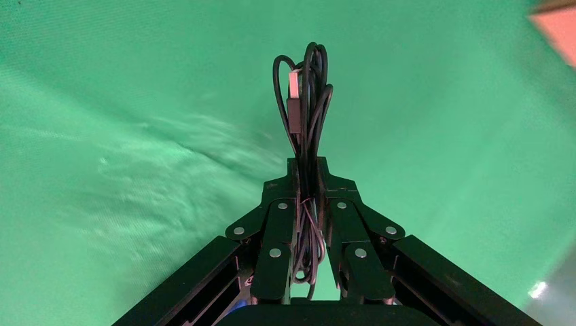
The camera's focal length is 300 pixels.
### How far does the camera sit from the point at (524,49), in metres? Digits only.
0.213

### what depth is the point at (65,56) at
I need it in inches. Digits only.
6.2

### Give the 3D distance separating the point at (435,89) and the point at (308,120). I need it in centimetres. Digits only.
12.4

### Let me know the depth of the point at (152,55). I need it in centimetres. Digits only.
16.6

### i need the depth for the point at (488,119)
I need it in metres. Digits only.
0.223

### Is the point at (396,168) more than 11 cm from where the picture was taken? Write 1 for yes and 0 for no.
1

